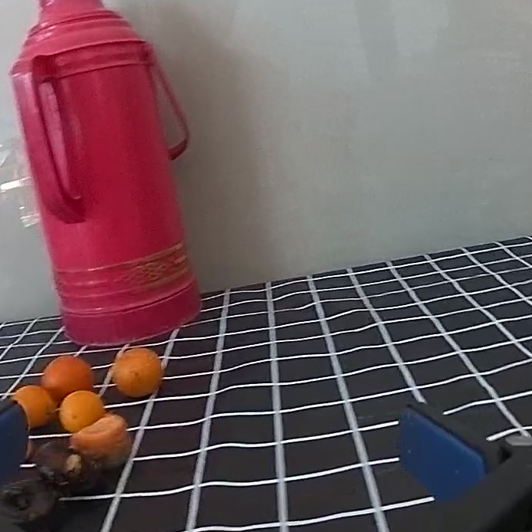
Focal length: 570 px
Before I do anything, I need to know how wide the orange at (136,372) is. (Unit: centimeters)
roughly 3.8 centimeters
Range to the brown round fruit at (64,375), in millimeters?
About 409 millimeters from the camera.
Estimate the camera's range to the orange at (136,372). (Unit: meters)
It's 0.404 meters away.
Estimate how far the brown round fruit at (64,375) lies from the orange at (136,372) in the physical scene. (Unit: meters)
My estimate is 0.056 meters.
